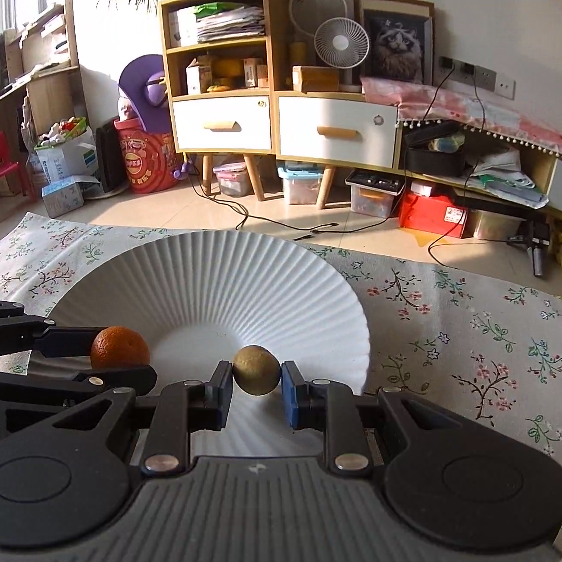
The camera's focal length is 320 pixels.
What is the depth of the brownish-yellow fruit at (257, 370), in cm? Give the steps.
Actual span ≈ 2.3 cm
Edges: (257, 346), (257, 395)
Span in pixels = 395 − 346 = 49 px
Distance = focal length × actual span / span in pixels = 320 × 2.3 / 49 = 15.0 cm
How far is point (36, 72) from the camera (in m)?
1.019
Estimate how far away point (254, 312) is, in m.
0.220
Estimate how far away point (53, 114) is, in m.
1.270
